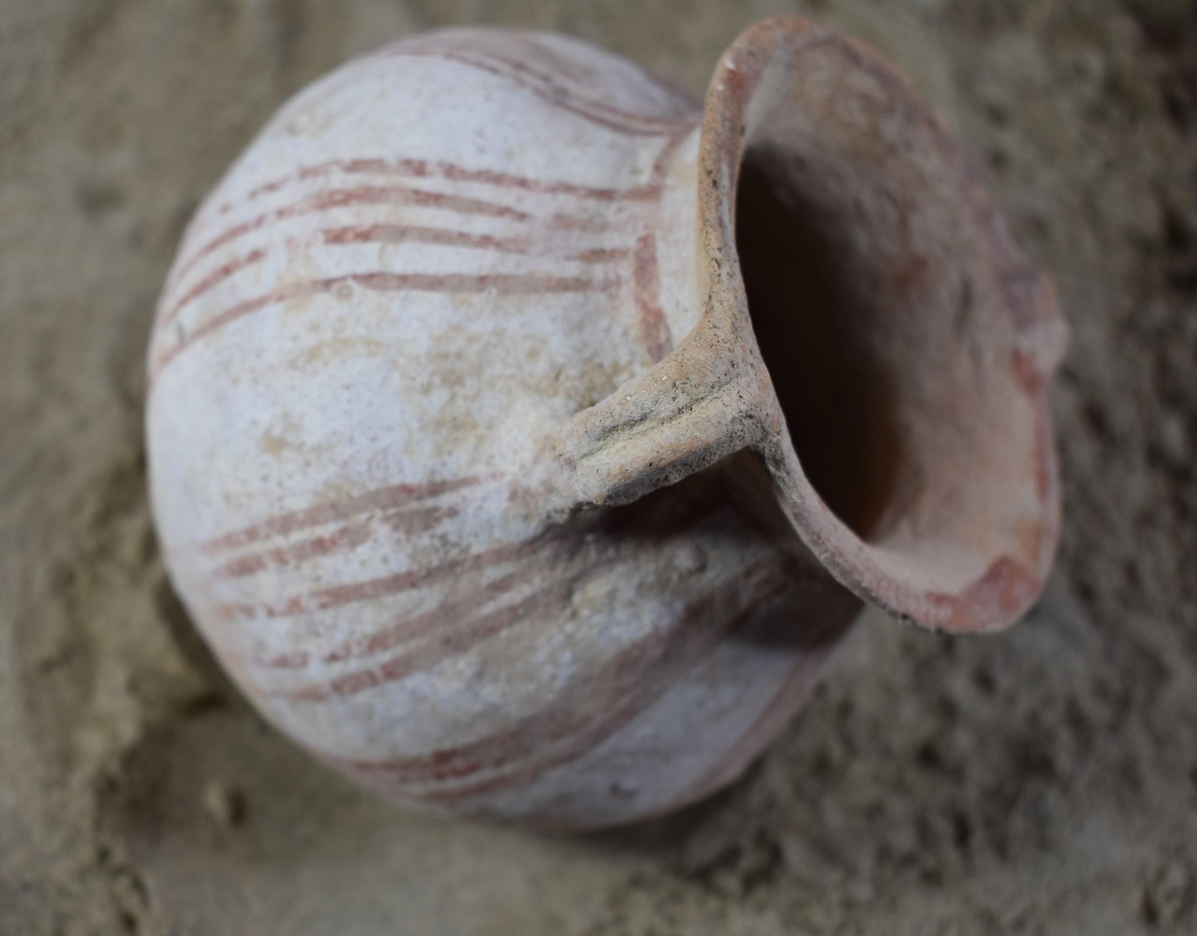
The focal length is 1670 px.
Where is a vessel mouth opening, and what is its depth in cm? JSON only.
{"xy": [888, 325], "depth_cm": 35.1}
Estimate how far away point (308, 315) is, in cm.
28.7
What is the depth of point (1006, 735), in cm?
41.3
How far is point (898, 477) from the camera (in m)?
0.341
